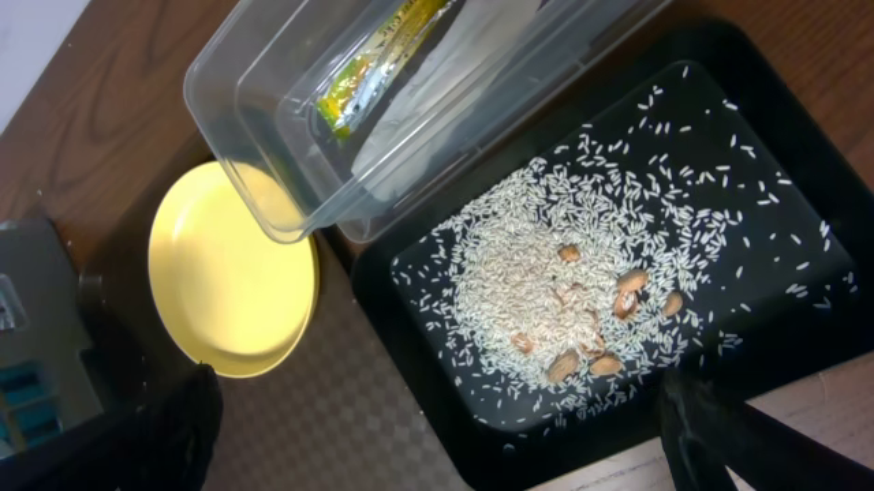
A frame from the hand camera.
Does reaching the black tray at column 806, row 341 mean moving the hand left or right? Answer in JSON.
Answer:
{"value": "right"}
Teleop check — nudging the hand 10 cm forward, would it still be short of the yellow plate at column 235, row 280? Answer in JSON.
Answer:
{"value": true}
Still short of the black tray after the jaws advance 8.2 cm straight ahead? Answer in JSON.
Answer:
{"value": true}
